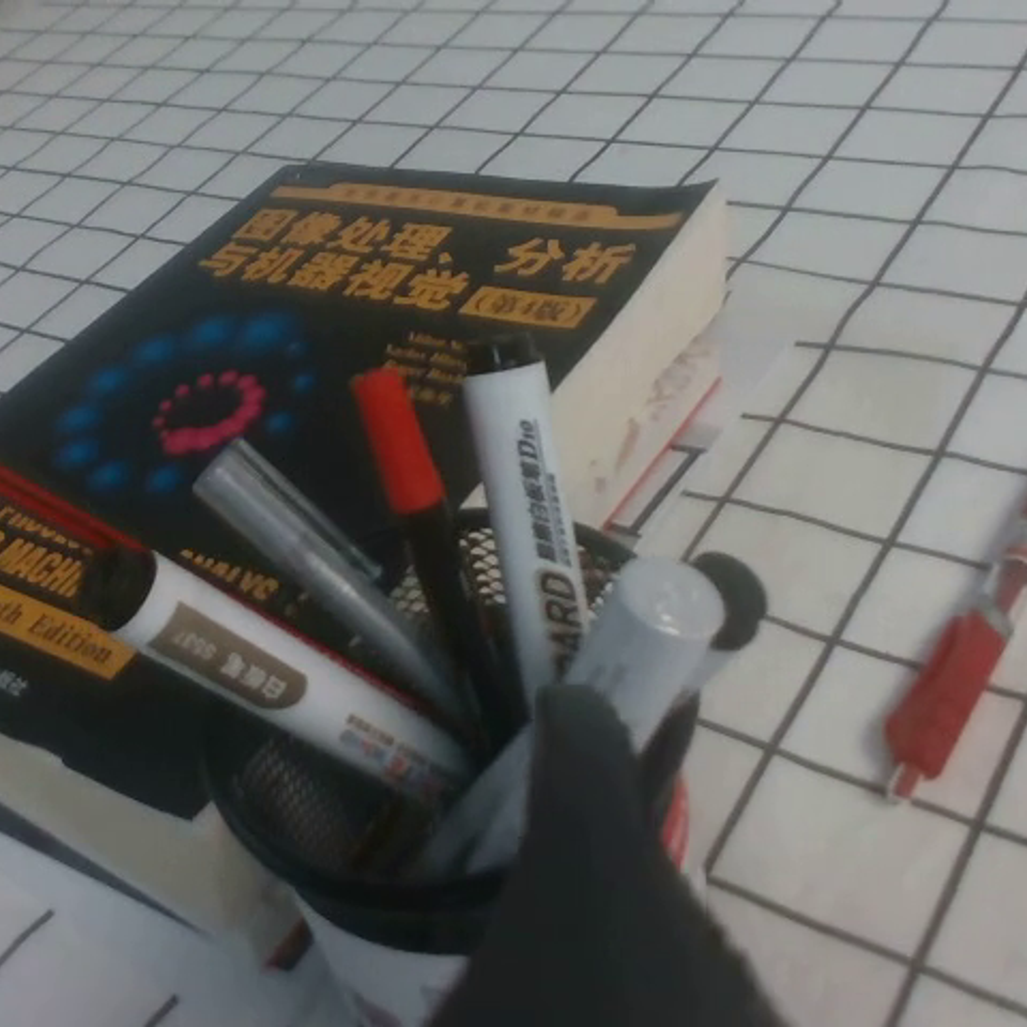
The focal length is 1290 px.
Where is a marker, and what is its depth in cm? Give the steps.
Location: (508, 379)
Edges: (491, 522), (568, 507)
Span in pixels = sqrt((568 - 491)^2 + (522 - 507)^2) = 78 px
True span: about 1.5 cm
Distance from the camera = focal length * true span / span in pixels = 1290 * 1.5 / 78 = 24.8 cm
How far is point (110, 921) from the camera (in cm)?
33.5
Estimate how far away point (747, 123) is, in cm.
55.2
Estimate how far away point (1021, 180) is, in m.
0.47
